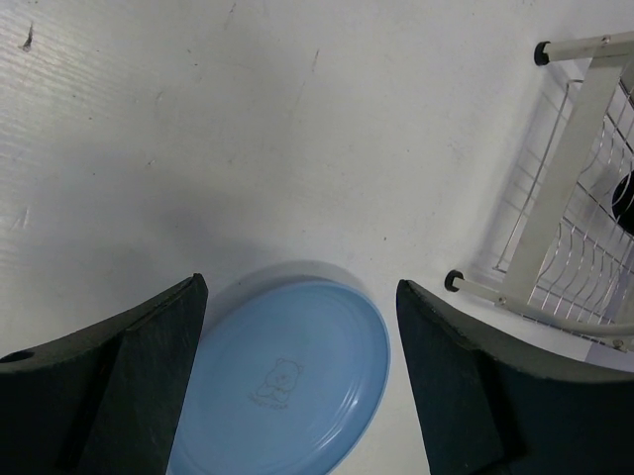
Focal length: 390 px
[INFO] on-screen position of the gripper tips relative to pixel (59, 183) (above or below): below
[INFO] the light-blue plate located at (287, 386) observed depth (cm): 32.7
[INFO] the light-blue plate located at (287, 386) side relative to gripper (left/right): left
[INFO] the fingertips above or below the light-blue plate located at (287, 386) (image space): above
